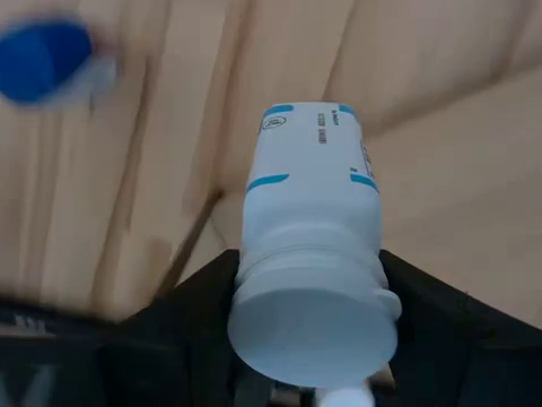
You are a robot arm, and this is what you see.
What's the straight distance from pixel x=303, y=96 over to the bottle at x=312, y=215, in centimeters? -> 23.1 cm
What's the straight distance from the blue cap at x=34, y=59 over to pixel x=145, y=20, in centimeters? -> 10.4 cm
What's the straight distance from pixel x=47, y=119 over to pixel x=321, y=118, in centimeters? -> 27.7 cm
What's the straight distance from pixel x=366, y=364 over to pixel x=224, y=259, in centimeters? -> 4.3 cm
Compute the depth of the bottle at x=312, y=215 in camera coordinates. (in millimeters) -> 92 mm
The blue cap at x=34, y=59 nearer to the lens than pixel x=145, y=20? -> yes
